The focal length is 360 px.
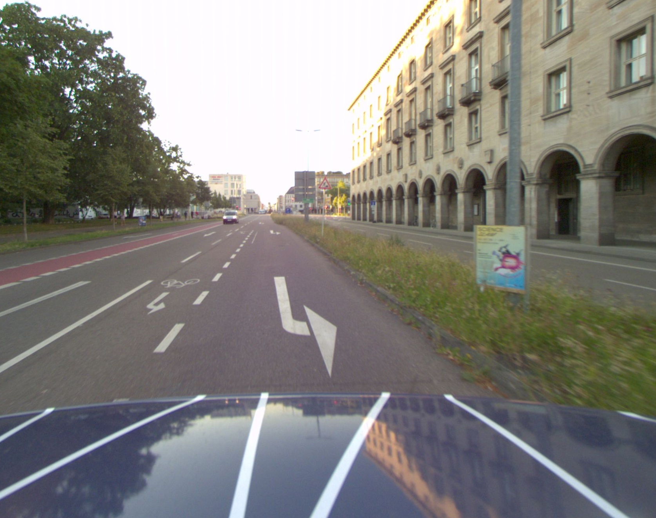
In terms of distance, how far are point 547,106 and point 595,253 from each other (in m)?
8.59

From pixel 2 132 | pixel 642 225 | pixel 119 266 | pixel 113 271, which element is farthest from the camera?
pixel 642 225

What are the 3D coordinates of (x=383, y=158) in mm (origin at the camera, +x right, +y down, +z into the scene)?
(6602, -12914, 46425)

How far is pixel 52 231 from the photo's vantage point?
78.8ft

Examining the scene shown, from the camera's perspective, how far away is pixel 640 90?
15.8m

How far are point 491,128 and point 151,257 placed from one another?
22723 mm

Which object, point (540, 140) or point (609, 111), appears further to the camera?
point (540, 140)

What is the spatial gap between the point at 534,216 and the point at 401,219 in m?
21.5

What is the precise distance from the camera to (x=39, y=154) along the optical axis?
51.3 ft

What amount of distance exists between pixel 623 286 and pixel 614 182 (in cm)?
1492

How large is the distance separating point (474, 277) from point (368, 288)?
2.07 meters

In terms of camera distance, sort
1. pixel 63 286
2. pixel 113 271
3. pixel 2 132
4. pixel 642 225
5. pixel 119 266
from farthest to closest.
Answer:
pixel 642 225 > pixel 2 132 > pixel 119 266 > pixel 113 271 > pixel 63 286

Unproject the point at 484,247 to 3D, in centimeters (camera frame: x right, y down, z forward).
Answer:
(213, -21, 559)

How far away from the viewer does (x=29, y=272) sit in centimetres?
930

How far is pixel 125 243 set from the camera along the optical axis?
18628 millimetres

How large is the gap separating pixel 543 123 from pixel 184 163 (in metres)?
54.0

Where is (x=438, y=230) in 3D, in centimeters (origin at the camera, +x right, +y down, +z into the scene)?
(847, -250, 3105)

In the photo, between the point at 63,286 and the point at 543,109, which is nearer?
the point at 63,286

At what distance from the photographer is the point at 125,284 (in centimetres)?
798

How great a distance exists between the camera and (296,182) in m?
32.9

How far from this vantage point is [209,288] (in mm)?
7552

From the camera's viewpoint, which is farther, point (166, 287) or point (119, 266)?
point (119, 266)

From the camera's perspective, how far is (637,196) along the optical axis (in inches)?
798
